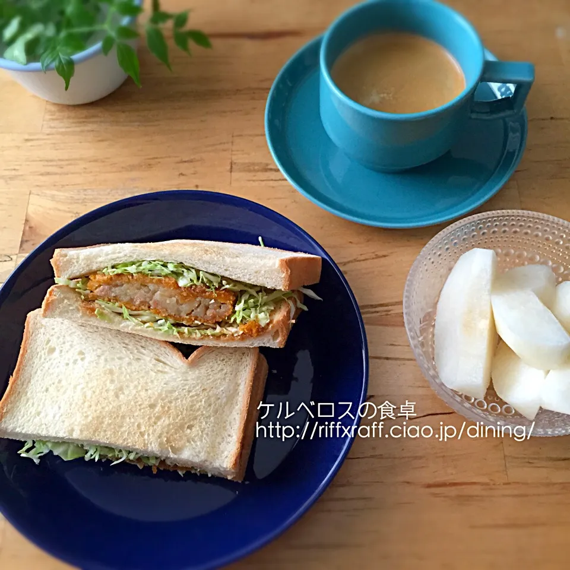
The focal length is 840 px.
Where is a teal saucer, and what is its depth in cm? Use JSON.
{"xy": [379, 188], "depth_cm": 46.7}
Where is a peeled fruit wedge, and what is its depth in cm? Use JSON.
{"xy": [466, 324], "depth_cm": 40.6}
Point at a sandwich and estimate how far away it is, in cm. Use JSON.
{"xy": [184, 290], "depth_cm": 43.8}
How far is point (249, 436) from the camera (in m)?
0.42
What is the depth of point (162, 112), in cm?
50.7
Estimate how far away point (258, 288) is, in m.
0.44
